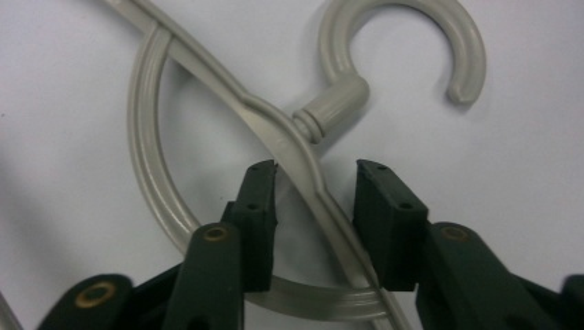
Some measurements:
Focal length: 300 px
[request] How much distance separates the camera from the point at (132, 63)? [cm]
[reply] 11.9 centimeters.
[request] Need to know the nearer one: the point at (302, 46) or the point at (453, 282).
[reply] The point at (453, 282).
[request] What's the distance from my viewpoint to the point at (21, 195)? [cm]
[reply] 11.2 centimeters.
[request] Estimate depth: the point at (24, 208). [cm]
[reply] 11.2 centimeters.
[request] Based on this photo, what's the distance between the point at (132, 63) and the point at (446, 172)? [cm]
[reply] 13.2 centimeters.
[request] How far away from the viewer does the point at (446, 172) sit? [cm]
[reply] 11.7 centimeters.
